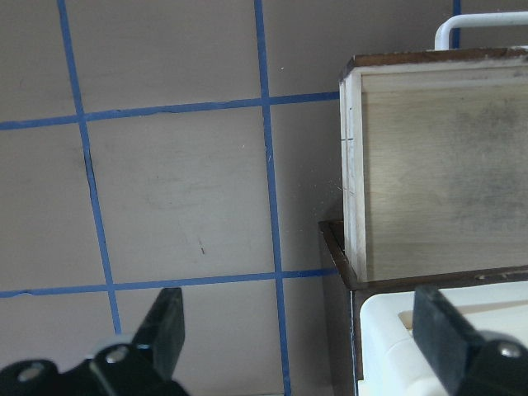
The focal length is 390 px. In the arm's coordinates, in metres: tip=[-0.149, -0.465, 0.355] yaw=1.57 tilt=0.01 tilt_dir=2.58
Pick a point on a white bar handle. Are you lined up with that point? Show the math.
White bar handle: at (497, 18)
Going straight down, the gripper lands at: (283, 173)
Error right in the image: about 0.187 m
Error up in the image: about 0.153 m
Image right, in the arm's axes = (cos(yaw), sin(yaw)) = (cos(1.57), sin(1.57)) = (0.001, 1.000)
Image up, in the arm's axes = (-sin(yaw), cos(yaw)) = (-1.000, 0.001)
Move = error right * image right + error up * image up = 0.187 * (0.001, 1.000) + 0.153 * (-1.000, 0.001) = (-0.153, 0.187) m
Goal = tip + move = (-0.149, -0.465) + (-0.153, 0.187) = (-0.302, -0.278) m
Length of the move = sqrt((-0.153)^2 + 0.187^2) = 0.242 m
Lined up (within 0.02 m)? 0.242 >= 0.02, so no
